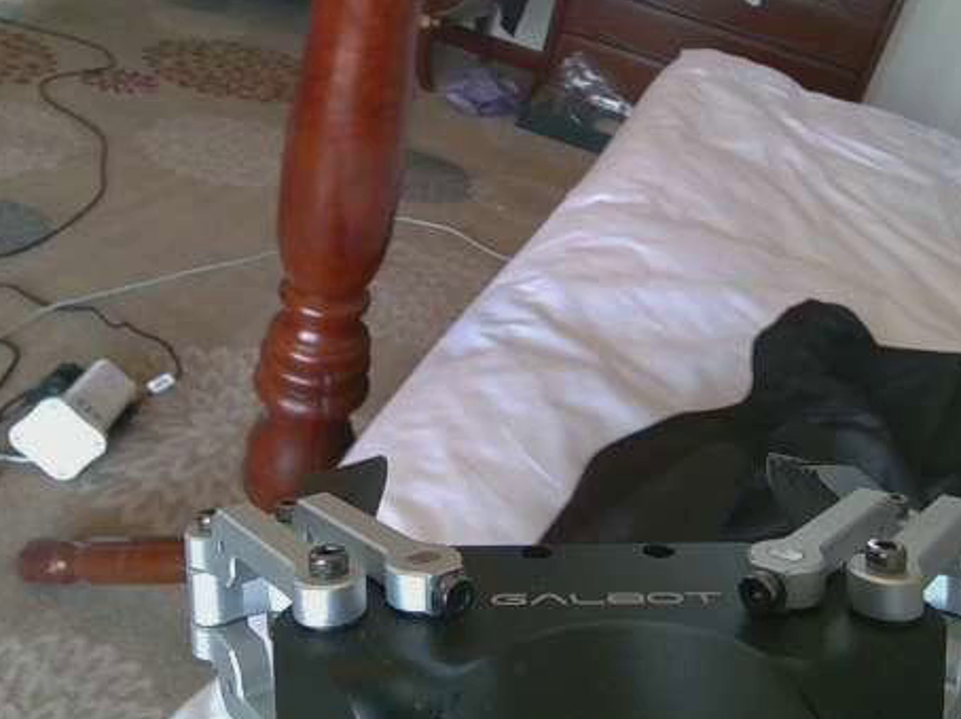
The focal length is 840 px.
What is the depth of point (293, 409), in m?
0.743
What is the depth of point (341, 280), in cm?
69.8
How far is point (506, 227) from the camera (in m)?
2.236
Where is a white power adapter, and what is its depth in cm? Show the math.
Pixel: (62, 434)
Endpoints: (34, 461), (126, 377)
Apparent span = √((126 - 34)² + (461 - 377)²) = 125 px
True span ≈ 16.9 cm
Depth = focal length · true span / apparent span = 840 · 16.9 / 125 = 113.6 cm
